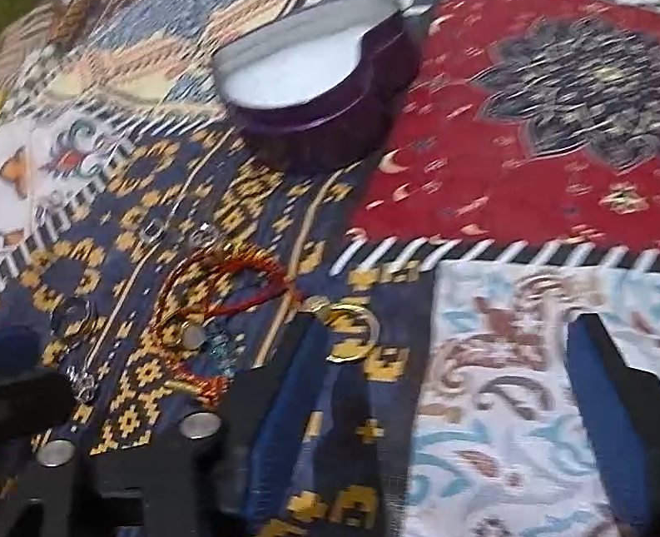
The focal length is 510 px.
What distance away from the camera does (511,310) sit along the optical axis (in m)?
0.13

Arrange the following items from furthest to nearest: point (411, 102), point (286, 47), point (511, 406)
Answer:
point (286, 47) > point (411, 102) > point (511, 406)

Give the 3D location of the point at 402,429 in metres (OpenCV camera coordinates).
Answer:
(0.017, 0.041, 0.126)

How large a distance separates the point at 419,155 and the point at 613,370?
12.7cm

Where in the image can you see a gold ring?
(351, 333)

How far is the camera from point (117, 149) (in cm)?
26.9

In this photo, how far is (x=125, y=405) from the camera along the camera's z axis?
15.5cm

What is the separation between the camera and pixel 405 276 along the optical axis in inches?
5.97

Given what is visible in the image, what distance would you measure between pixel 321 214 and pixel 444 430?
0.300 ft

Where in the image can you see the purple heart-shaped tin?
[325, 82]

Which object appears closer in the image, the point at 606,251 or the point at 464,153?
the point at 606,251

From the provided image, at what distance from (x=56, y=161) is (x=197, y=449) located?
0.814 feet

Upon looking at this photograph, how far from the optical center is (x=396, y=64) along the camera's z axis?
0.711ft

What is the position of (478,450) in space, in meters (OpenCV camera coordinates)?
(0.034, 0.045, 0.116)

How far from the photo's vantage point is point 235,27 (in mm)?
307

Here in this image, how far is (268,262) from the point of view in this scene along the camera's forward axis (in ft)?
0.59

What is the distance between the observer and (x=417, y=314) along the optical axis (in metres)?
0.14

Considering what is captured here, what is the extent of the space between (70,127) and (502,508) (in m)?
0.29

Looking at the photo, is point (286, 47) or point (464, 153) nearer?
point (464, 153)
